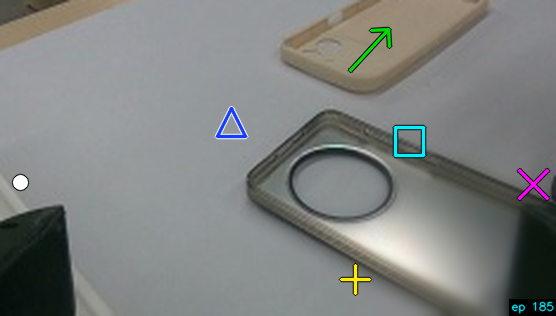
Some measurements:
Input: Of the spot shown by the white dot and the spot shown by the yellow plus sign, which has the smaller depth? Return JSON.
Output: {"answer": "spot shown by the yellow plus sign"}
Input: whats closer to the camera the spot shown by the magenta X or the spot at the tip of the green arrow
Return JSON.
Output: {"answer": "spot shown by the magenta X"}
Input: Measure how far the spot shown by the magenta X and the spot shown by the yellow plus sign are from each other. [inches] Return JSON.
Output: {"answer_in": 4.5}
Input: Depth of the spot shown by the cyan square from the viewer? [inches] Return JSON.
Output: {"answer_in": 11.8}
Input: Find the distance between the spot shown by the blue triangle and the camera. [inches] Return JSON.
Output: {"answer_in": 12.4}
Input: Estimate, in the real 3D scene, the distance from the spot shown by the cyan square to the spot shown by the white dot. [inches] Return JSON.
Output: {"answer_in": 8.6}
